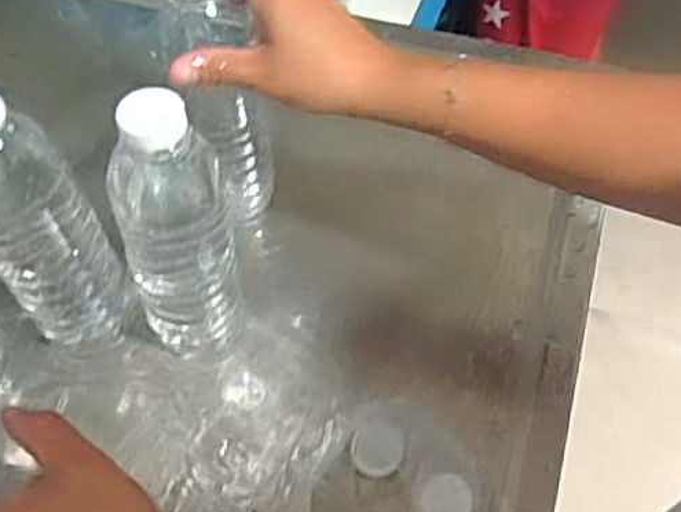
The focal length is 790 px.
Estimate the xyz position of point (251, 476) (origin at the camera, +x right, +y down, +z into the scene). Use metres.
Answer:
(-0.053, 0.133, 0.497)

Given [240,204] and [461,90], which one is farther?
[240,204]

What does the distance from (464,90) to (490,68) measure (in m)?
0.02

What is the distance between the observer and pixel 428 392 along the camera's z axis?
518 millimetres

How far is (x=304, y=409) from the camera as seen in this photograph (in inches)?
20.47

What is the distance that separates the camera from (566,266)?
55.2 cm

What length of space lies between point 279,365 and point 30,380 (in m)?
0.16

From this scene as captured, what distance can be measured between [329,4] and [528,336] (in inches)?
10.02

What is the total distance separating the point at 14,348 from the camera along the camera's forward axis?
1.824 ft

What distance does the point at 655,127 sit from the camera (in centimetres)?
40.1

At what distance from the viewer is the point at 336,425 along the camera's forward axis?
49.2 centimetres

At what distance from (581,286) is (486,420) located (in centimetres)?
12.0

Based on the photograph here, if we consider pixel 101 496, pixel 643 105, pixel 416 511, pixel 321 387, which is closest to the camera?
pixel 101 496

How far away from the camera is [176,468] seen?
504 mm

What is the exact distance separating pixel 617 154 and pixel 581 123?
25 mm

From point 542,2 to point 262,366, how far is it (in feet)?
2.14

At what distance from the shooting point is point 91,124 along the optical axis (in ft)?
2.25

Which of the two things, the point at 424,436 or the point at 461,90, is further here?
the point at 424,436

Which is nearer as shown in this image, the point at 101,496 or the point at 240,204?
the point at 101,496

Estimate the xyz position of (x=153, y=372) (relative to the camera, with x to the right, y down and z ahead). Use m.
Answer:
(-0.122, 0.076, 0.540)

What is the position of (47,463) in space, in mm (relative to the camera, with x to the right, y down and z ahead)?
(-123, 87, 353)

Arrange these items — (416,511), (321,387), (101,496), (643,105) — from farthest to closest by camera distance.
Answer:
(321,387) > (416,511) > (643,105) > (101,496)

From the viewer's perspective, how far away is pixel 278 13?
17.19 inches
